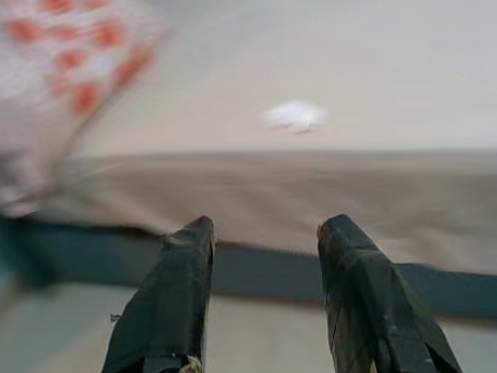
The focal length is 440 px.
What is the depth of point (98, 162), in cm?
82.1
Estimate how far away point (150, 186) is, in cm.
81.8
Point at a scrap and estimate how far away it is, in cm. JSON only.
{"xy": [296, 115], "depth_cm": 76.9}
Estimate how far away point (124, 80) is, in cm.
97.4
